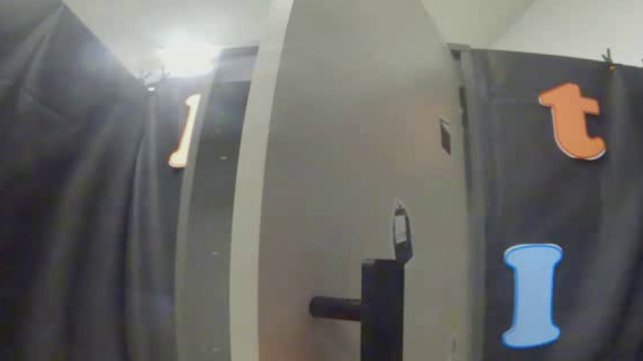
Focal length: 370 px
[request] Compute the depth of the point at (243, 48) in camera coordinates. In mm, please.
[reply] 559mm
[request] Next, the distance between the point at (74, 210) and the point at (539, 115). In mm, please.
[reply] 1367mm
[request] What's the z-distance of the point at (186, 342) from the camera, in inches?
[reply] 16.3in
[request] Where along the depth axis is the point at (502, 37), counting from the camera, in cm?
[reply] 243.5cm
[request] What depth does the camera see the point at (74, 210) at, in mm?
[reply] 919mm
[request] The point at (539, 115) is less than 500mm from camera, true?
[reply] no
